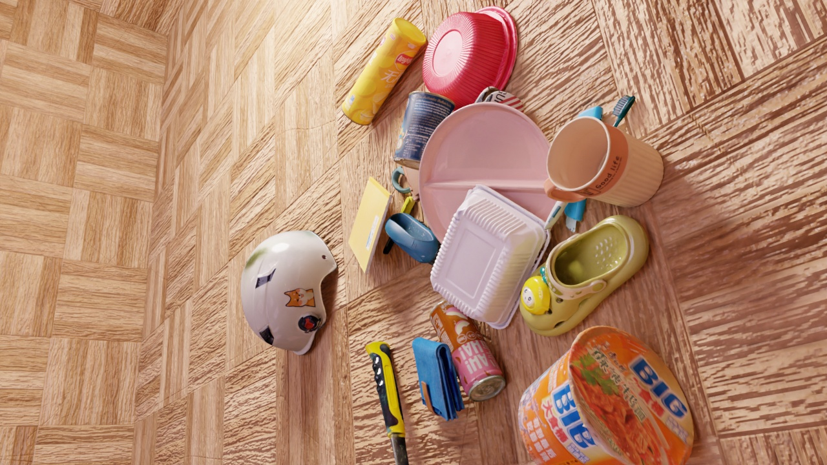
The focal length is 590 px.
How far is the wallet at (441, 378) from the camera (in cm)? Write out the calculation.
Opposite edges: (429, 339), (447, 420)
Real size across the view ≈ 12.0 cm
Apparent size = √((447 - 429)² + (420 - 339)²) = 83 px
Distance from the camera = focal length × real size / apparent size = 590 × 12.0 / 83 = 85.3 cm
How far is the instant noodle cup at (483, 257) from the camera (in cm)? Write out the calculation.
Opposite edges: (513, 202), (461, 311)
Real size across the view ≈ 16.3 cm
Apparent size = √((513 - 461)² + (311 - 202)²) = 121 px
Distance from the camera = focal length × real size / apparent size = 590 × 16.3 / 121 = 79.5 cm
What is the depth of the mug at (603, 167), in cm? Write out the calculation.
Opposite edges: (546, 162), (663, 162)
Real size across the view ≈ 13.3 cm
Apparent size = 663 - 546 = 117 px
Distance from the camera = focal length × real size / apparent size = 590 × 13.3 / 117 = 67.1 cm
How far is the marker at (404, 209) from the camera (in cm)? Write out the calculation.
Opposite edges: (411, 195), (386, 254)
Real size across the view ≈ 11.6 cm
Apparent size = √((411 - 386)² + (254 - 195)²) = 64 px
Distance from the camera = focal length × real size / apparent size = 590 × 11.6 / 64 = 106.9 cm
